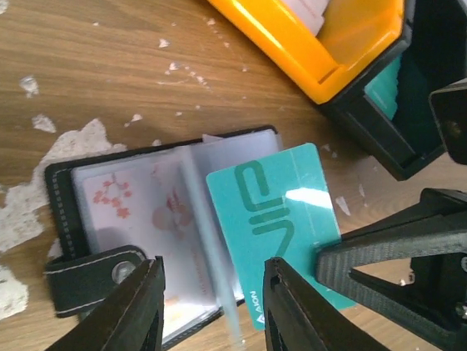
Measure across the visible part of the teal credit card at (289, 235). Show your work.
Actual size ≈ 5.3 cm
Edges: (230, 254), (336, 222)
Size in the image = √((336 - 230)² + (254 - 222)²) = 111 px
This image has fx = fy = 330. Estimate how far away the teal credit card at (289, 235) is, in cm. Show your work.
Distance = focal length × actual size / size in the image = 330 × 5.3 / 111 = 15.8 cm
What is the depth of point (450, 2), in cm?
31.0
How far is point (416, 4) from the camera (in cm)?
32.3
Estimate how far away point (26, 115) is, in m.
0.150
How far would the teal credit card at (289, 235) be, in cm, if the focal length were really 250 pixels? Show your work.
Distance = focal length × actual size / size in the image = 250 × 5.3 / 111 = 11.9 cm
